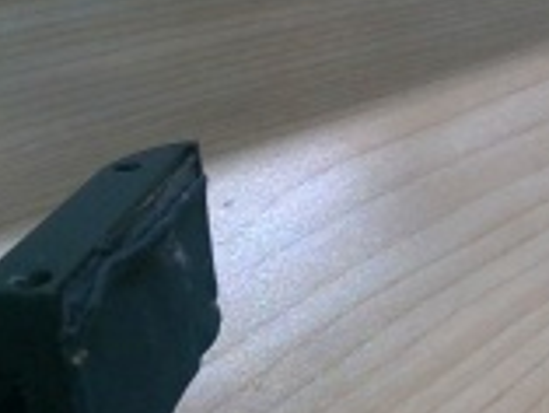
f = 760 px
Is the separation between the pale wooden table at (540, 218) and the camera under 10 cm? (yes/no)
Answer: No.
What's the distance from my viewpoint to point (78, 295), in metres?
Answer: That's 0.076 m.
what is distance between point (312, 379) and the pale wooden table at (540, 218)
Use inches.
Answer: ~2.9 in
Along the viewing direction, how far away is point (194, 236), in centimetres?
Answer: Point (194, 236) sits about 10.2 cm away.
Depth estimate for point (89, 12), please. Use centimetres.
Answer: Point (89, 12) sits about 18.2 cm away.
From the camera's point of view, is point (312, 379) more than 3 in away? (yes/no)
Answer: Yes.
